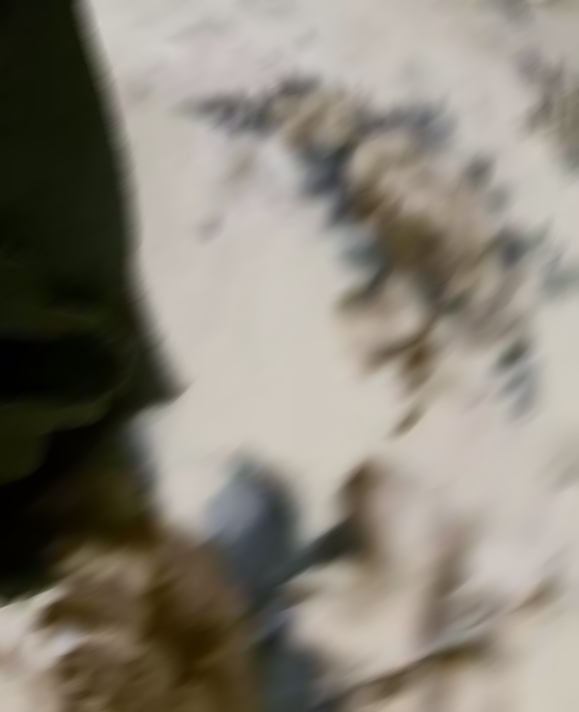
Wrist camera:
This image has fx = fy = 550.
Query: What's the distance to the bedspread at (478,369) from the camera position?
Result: It's 27.4 cm away.
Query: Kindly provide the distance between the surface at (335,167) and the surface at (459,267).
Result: It's about 9.1 cm.
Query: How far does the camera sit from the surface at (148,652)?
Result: It's about 16.4 cm away.
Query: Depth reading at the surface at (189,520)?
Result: Around 19.3 cm.
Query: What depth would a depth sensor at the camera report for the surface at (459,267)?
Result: The camera is 30.2 cm from the surface at (459,267).
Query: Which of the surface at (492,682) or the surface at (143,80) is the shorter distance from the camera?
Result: The surface at (492,682), it seems.
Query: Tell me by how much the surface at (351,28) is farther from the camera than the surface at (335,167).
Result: Roughly 8.7 cm.
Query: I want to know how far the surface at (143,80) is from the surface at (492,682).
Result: Looks like 36.8 cm.
